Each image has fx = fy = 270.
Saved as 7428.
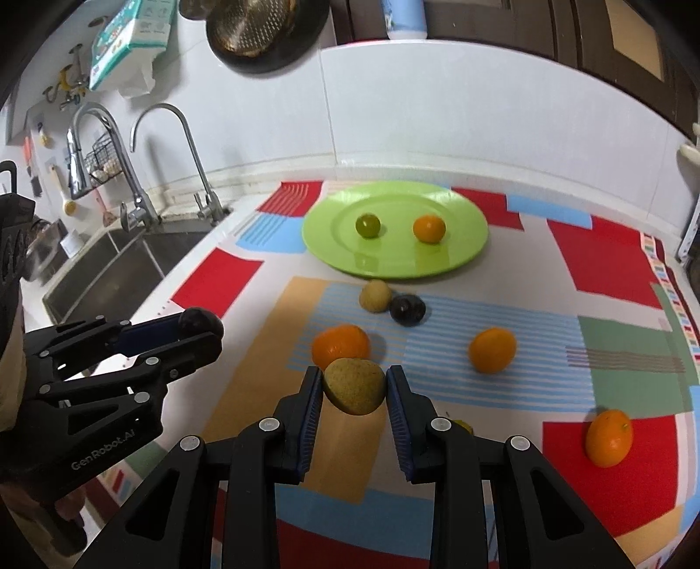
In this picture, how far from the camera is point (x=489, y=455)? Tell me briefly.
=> Roughly 6.3 centimetres.
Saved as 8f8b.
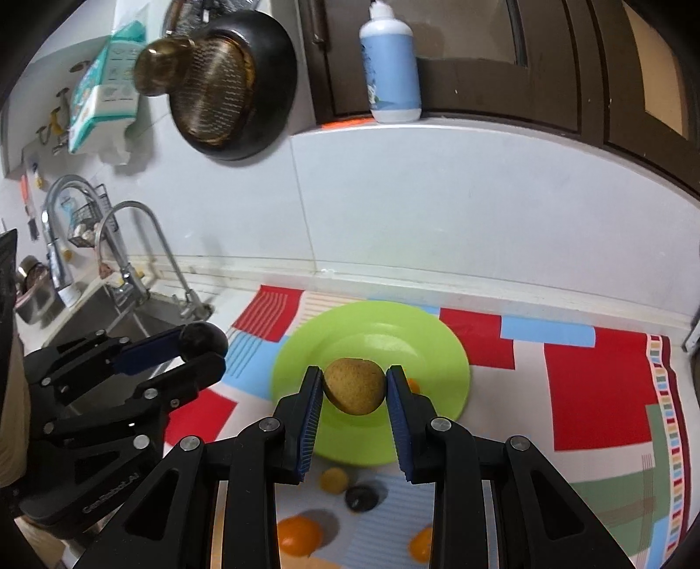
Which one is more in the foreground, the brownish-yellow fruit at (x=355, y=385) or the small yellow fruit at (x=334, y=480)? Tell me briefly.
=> The closer one is the brownish-yellow fruit.
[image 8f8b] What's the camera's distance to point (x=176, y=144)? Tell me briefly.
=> Its depth is about 32.1 centimetres.
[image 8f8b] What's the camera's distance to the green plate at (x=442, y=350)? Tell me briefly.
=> The green plate at (x=442, y=350) sits about 29.3 centimetres away.
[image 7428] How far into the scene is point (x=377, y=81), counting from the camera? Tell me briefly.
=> 28.6 centimetres or so.
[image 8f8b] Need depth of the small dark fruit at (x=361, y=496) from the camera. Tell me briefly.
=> Around 17.5 centimetres.
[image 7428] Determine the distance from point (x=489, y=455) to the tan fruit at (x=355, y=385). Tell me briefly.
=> The distance is about 5.9 centimetres.
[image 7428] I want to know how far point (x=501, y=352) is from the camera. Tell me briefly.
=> About 15.8 centimetres from the camera.
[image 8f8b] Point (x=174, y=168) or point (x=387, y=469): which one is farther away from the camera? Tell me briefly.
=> It's point (x=174, y=168).
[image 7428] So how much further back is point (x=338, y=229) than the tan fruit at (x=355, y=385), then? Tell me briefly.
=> Around 21.2 centimetres deeper.
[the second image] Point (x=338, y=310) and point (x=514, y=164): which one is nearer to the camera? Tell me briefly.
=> Point (x=514, y=164), it seems.
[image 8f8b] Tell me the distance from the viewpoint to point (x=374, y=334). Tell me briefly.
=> Roughly 33.6 centimetres.
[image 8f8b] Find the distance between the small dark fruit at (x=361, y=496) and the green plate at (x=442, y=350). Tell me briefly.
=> ~18.1 centimetres
